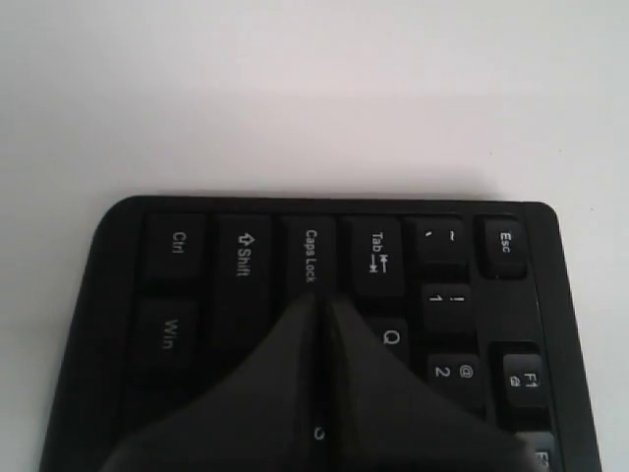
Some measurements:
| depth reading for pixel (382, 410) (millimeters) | 65 |
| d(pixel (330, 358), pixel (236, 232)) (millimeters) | 58 |
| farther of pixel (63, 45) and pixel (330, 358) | pixel (63, 45) |
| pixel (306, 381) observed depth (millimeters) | 77 |
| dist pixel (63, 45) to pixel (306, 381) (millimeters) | 159 |
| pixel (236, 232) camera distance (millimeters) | 138 |
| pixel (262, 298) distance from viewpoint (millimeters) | 132 |
